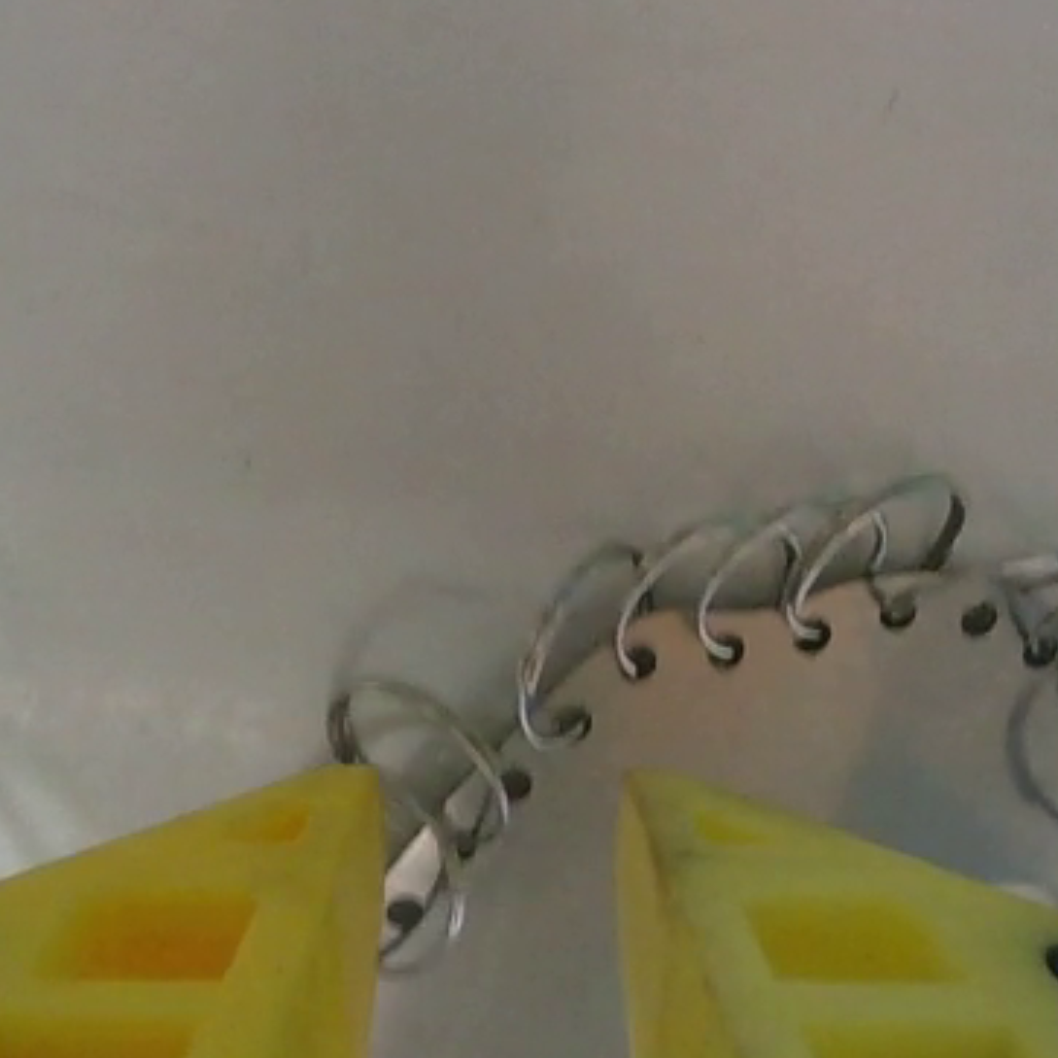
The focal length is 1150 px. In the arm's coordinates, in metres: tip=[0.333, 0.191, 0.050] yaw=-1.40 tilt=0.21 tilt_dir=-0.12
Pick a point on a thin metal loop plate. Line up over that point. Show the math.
Thin metal loop plate: at (846, 721)
Going straight down, the gripper lands at: (485, 632)
Offset right in the picture ≈ 0.043 m
Offset up in the picture ≈ -0.012 m
Picture right, in the arm's axes = (cos(yaw), sin(yaw)) = (cos(-1.40), sin(-1.40)) = (0.170, -0.985)
Picture up, in the arm's axes = (-sin(yaw), cos(yaw)) = (0.985, 0.170)
Move = offset right × picture right + offset up × picture up = 0.043 × (0.170, -0.985) + (-0.012) × (0.985, 0.170) = (-0.005, -0.044) m
Target = tip + move = (0.333, 0.191) + (-0.005, -0.044) = (0.328, 0.147) m
Length of the move = √((-0.005)² + (-0.044)²) = 0.044 m
Lined up to begin with (within 0.02 m)? 0.044 ≥ 0.02, so no
